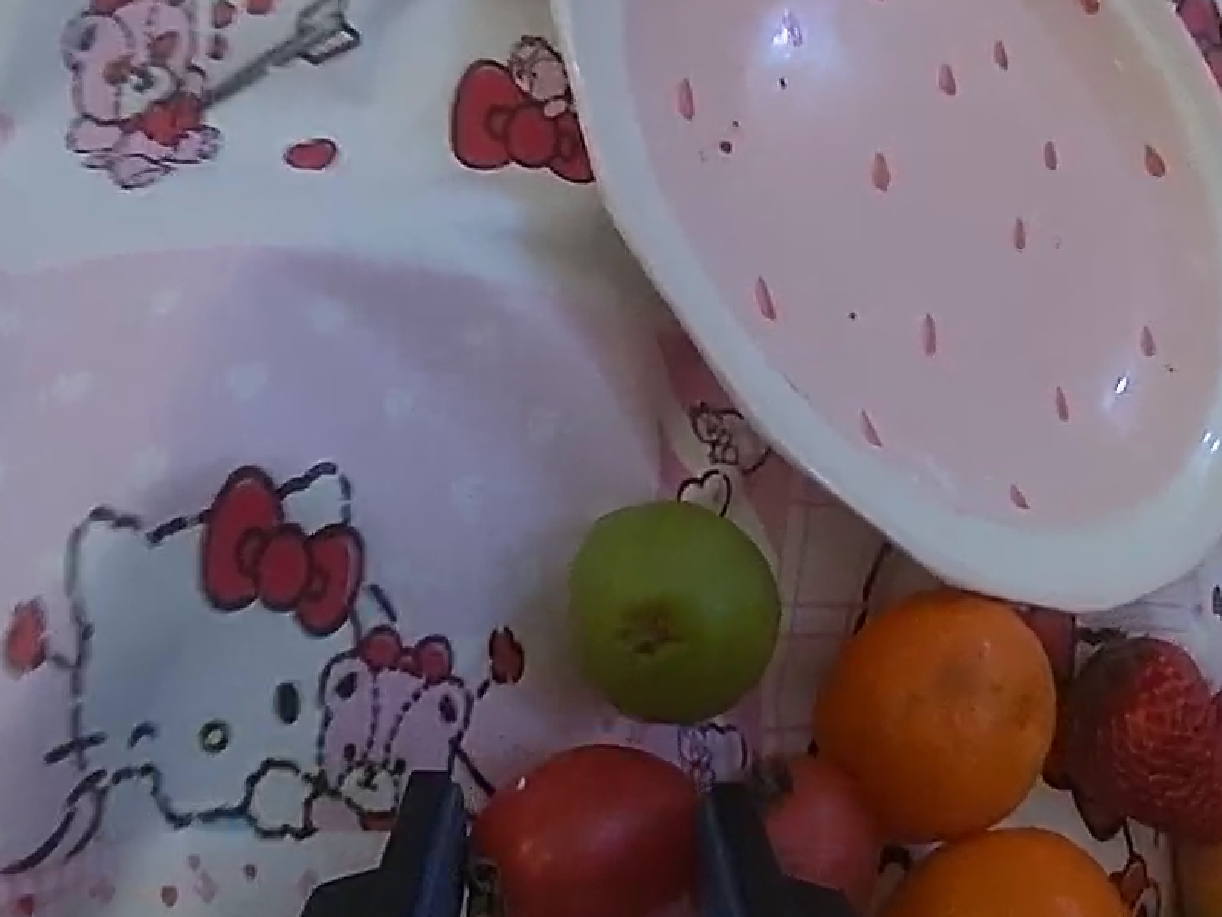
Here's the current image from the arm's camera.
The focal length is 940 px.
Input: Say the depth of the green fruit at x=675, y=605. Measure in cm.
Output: 11.8 cm.
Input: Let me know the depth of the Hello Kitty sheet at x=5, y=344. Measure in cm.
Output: 10.8 cm.
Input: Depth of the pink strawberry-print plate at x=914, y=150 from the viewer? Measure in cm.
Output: 18.3 cm.
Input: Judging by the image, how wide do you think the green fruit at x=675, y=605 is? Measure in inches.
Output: 1.1 in.
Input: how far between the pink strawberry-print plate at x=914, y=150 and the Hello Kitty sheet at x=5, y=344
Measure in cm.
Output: 18.0 cm.
